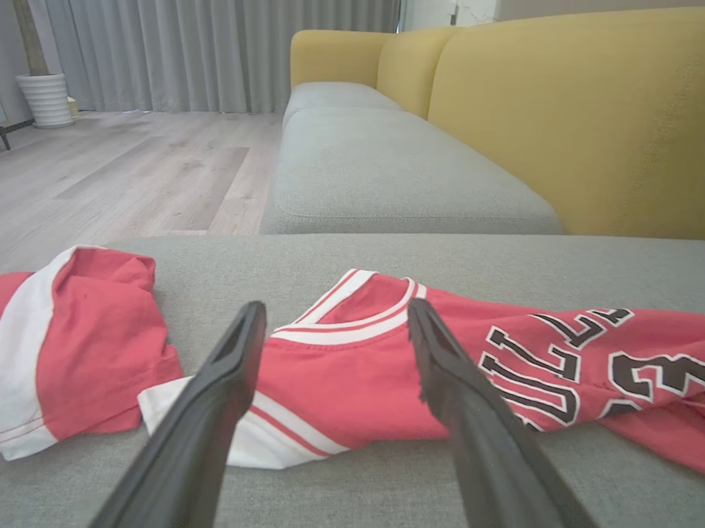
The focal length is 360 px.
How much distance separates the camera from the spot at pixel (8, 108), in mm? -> I'd say 2429mm.
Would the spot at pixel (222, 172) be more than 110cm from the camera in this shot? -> yes
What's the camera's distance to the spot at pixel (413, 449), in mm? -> The spot at pixel (413, 449) sits about 209mm away.
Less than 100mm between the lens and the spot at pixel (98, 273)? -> no
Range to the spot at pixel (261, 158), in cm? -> Estimated at 210.6cm.
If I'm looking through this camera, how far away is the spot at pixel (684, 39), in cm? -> Roughly 54.2cm.
